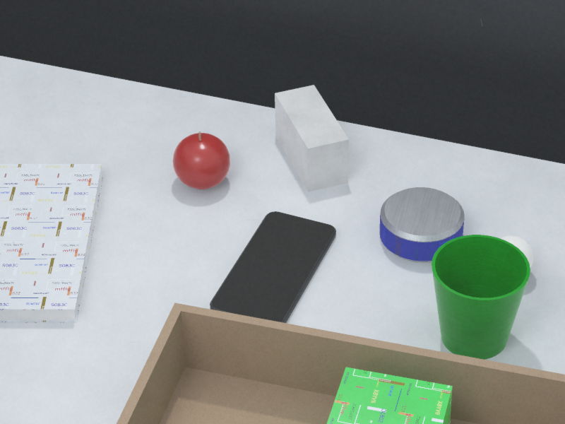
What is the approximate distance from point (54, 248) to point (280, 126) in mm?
296

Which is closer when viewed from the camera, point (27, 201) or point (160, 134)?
point (27, 201)

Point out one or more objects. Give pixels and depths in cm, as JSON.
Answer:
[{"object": "block", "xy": [311, 138], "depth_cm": 156.7}, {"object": "cup", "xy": [482, 278], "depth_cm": 141.7}]

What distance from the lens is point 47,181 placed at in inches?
62.21

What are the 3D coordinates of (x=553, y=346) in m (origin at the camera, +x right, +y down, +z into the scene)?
(0.255, 0.127, 1.407)

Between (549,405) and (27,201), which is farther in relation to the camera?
(27,201)

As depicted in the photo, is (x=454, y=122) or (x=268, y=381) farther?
(x=454, y=122)

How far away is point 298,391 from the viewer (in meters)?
1.36

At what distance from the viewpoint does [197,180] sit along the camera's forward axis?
156.6 cm

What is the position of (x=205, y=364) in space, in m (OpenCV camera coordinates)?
(-0.071, 0.141, 1.379)

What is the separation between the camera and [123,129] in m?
1.68

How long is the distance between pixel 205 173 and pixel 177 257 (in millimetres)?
103

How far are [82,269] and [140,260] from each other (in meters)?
0.06

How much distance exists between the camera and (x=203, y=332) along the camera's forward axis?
135.2cm

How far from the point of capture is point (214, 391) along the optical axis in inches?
53.73

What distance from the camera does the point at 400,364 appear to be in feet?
4.30

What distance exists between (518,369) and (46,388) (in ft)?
1.41

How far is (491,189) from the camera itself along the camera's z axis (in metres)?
1.59
